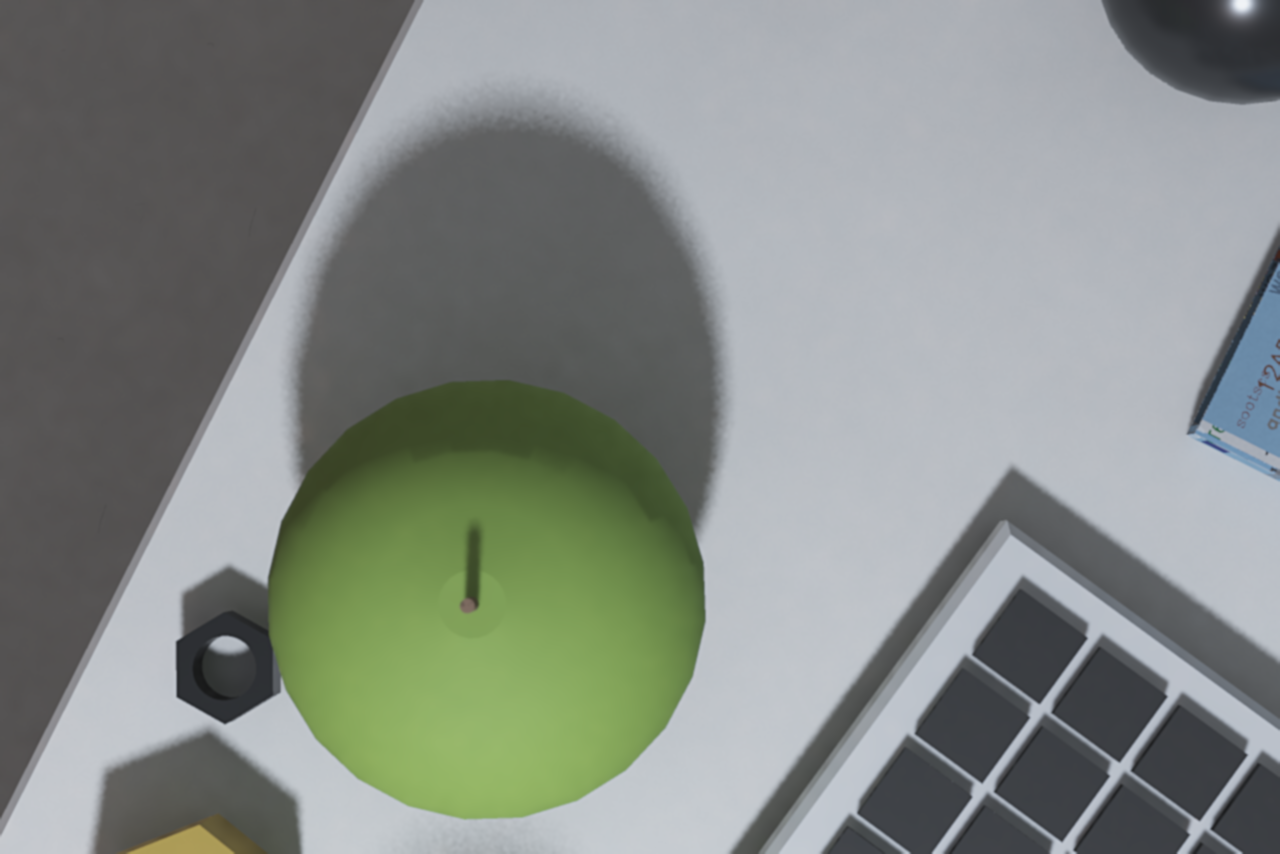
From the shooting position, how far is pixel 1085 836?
483 millimetres

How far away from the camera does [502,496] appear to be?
1.418 ft

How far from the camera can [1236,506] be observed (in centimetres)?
50.2

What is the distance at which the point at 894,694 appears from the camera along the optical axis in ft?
1.60

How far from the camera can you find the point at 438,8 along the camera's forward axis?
0.51m

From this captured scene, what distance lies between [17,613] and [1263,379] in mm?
898

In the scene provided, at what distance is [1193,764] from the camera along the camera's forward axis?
48.3 cm

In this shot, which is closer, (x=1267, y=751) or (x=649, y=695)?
(x=649, y=695)

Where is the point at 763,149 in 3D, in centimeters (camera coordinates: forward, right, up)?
(50.6, 2.5, 5.6)

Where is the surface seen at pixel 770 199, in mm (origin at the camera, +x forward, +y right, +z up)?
(506, 26, 46)

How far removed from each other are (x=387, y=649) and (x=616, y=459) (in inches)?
2.11

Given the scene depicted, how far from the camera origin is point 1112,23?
0.48 metres

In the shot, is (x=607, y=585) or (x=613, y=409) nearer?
(x=607, y=585)

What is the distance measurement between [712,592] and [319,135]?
81.5 cm

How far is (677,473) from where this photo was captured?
0.50m

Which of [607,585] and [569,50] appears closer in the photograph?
[607,585]

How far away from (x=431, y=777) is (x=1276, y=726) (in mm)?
167
